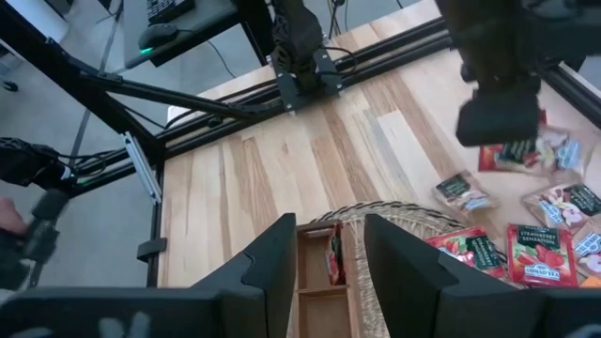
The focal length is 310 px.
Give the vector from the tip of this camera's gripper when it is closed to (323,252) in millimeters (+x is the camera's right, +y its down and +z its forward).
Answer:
(21, 98, 329)

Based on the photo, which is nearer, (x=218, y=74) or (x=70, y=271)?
(x=70, y=271)

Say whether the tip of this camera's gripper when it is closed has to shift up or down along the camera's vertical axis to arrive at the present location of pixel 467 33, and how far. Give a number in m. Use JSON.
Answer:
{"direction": "up", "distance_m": 0.136}

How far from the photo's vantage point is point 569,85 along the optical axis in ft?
1.53

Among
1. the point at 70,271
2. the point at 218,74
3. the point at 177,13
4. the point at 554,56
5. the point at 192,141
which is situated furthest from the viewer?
the point at 218,74

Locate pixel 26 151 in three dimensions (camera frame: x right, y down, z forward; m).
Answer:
(-0.550, -0.038, 0.602)

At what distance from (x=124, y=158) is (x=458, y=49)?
720 millimetres

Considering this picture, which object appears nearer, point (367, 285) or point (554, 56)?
point (554, 56)

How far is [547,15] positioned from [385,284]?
0.27 m

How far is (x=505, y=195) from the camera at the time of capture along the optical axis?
0.42m

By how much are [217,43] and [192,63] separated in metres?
0.27

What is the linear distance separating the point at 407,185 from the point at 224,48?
2349mm

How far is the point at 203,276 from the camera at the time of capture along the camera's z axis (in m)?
0.50

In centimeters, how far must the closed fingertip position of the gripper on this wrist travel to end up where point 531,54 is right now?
26.1

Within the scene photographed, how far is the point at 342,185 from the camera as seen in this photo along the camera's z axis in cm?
50.8

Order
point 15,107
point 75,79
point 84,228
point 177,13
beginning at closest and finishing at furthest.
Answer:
point 75,79
point 177,13
point 84,228
point 15,107

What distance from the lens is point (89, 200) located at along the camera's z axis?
6.310 ft

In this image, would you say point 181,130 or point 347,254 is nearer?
point 347,254

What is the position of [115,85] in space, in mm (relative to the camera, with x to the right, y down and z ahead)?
(-318, -144, 513)

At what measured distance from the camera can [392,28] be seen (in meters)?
0.68

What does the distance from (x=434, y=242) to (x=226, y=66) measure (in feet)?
7.25

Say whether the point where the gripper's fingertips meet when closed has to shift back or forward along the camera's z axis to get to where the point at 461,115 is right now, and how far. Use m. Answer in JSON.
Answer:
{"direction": "forward", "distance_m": 0.175}

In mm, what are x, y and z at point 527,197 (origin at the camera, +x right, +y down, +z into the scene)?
(304, 36, 407)

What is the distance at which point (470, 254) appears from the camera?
1.269 feet

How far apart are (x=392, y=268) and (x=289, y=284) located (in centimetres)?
2.9

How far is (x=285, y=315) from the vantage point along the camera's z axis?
82mm

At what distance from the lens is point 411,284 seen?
2.77 inches
